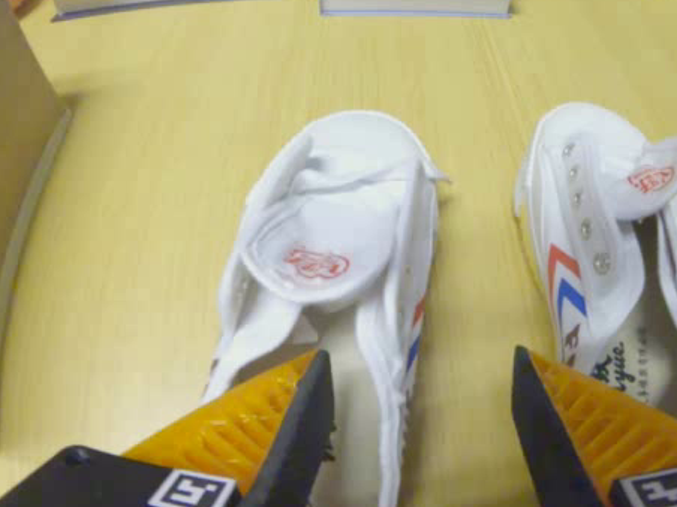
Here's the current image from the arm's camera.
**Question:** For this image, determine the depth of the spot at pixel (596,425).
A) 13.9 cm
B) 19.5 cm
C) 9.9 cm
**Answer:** C)

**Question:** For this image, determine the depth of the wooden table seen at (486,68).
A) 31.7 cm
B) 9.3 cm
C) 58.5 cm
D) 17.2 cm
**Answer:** A)

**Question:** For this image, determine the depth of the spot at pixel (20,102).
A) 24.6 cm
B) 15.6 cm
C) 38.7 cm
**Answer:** A)

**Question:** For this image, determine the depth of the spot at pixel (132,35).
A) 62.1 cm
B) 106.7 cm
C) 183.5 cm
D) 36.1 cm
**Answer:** D)

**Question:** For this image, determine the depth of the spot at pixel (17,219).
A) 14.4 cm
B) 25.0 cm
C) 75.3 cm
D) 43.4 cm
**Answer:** B)

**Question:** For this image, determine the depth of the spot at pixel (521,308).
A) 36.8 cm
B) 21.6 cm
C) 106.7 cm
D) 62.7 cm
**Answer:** B)

